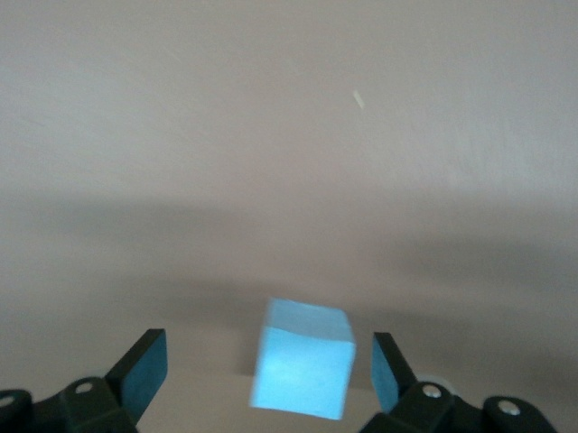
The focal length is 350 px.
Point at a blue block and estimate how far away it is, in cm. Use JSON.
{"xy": [302, 370], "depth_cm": 19.7}
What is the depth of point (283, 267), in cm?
27.8
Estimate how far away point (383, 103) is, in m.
0.265
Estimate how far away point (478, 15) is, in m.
0.257
